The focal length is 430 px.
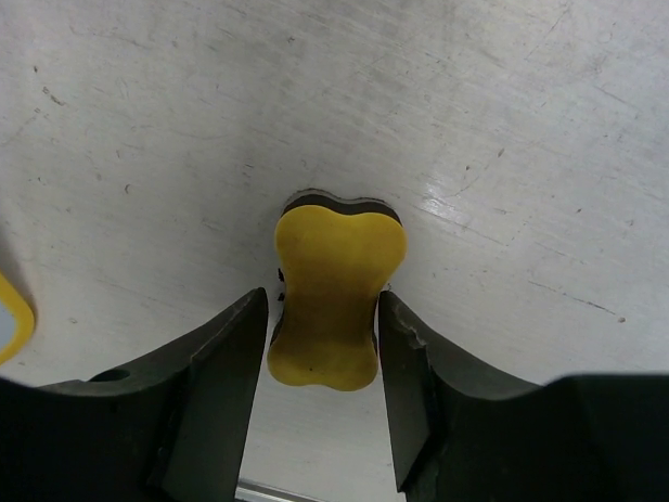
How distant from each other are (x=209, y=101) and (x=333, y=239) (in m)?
0.056

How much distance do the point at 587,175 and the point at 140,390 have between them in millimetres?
138

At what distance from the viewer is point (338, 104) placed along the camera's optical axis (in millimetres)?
127

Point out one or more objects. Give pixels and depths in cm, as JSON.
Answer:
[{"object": "yellow bone-shaped eraser", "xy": [330, 286], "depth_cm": 13.5}]

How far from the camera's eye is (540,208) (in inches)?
5.49

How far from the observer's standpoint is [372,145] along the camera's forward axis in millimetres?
132

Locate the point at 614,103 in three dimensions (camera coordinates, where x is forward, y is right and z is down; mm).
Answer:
(124, 83, -44)

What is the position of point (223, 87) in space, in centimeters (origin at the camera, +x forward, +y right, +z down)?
(12.6, -3.3, -4.8)

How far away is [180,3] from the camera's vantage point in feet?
0.381

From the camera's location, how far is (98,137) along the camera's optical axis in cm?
13.4

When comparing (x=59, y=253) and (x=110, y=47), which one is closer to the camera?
(x=110, y=47)

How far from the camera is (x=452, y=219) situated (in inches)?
5.61

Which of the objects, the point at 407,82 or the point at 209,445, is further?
the point at 407,82

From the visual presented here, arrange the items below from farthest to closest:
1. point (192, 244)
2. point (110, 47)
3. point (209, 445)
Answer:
point (192, 244) > point (110, 47) > point (209, 445)

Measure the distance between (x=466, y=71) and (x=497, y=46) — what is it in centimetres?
1.0

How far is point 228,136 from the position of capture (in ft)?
0.435

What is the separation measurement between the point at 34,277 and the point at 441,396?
0.161 meters

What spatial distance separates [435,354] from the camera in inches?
3.55
